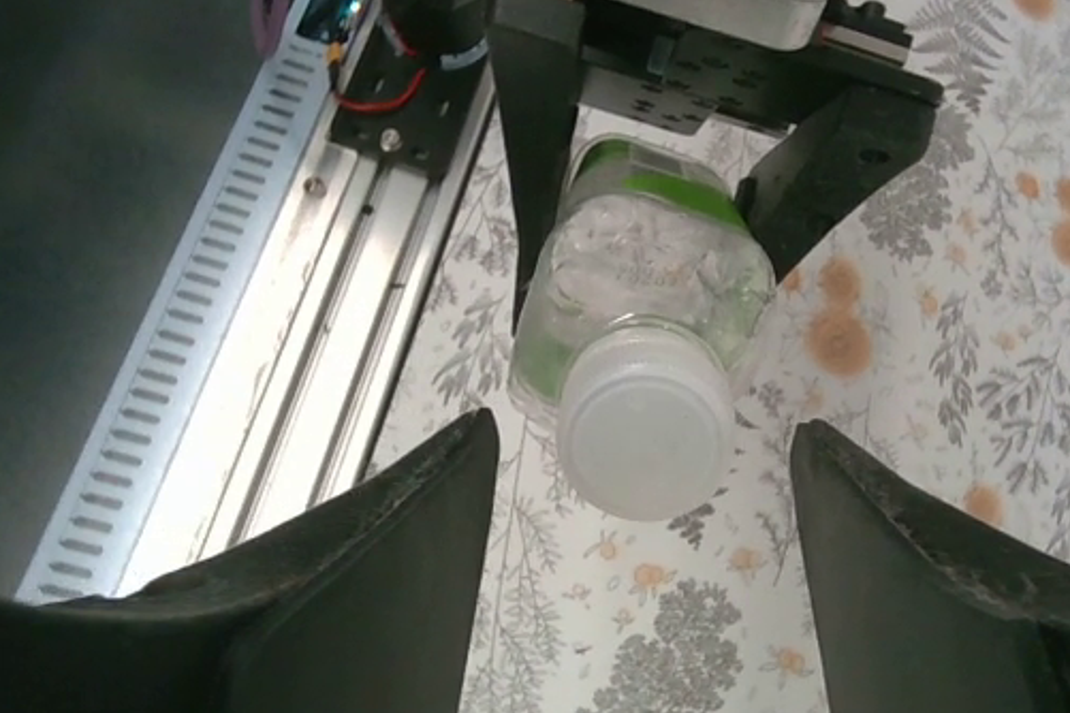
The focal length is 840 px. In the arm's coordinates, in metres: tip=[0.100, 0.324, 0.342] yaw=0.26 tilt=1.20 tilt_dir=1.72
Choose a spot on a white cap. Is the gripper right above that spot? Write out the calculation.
White cap: pixel (643, 436)
Where the gripper would land: (641, 437)
Offset right in the image ~ 0.001 m
Offset up in the image ~ 0.000 m
Image right, in the arm's axes = (cos(yaw), sin(yaw)) = (cos(0.26), sin(0.26)) = (0.966, 0.257)
Image up, in the arm's axes = (-sin(yaw), cos(yaw)) = (-0.257, 0.966)
Move = offset right * image right + offset up * image up = 0.001 * (0.966, 0.257) + 0.000 * (-0.257, 0.966) = (0.001, 0.000) m
New position = tip + move = (0.100, 0.324) + (0.001, 0.000) = (0.101, 0.324) m
Length of the move = sqrt(0.001**2 + 0.000**2) = 0.001 m
Lined up (within 0.02 m)? 0.001 < 0.02, so yes
